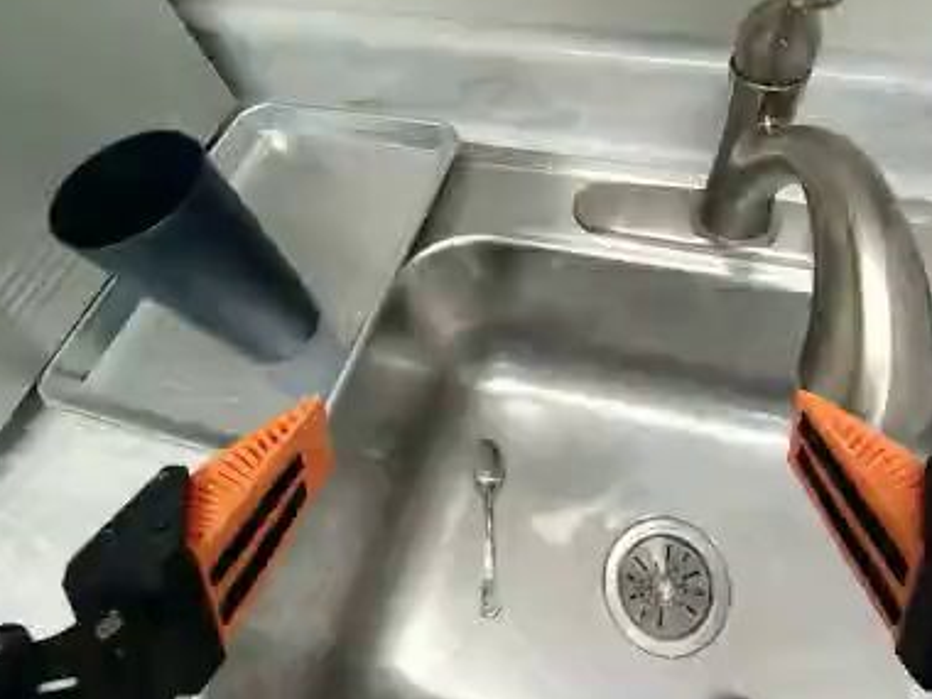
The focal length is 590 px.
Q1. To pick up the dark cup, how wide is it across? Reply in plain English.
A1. Around 81 mm across.

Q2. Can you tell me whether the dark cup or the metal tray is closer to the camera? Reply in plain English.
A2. That would be the dark cup.

